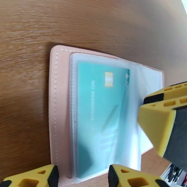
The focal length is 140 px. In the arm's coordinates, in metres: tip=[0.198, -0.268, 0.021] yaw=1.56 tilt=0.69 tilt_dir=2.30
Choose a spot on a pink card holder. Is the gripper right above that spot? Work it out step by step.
Pink card holder: at (58, 112)
Where the gripper would land: (82, 163)
Offset right in the picture ≈ -0.017 m
Offset up in the picture ≈ 0.041 m
Picture right, in the arm's axes = (cos(yaw), sin(yaw)) = (cos(1.56), sin(1.56)) = (0.011, 1.000)
Picture up, in the arm's axes = (-sin(yaw), cos(yaw)) = (-1.000, 0.011)
Move = offset right × picture right + offset up × picture up = -0.017 × (0.011, 1.000) + 0.041 × (-1.000, 0.011) = (-0.041, -0.017) m
Goal = tip + move = (0.198, -0.268) + (-0.041, -0.017) = (0.157, -0.285) m
Length of the move = √((-0.041)² + (-0.017)²) = 0.044 m
Lined up (within 0.02 m)? 0.044 ≥ 0.02, so no
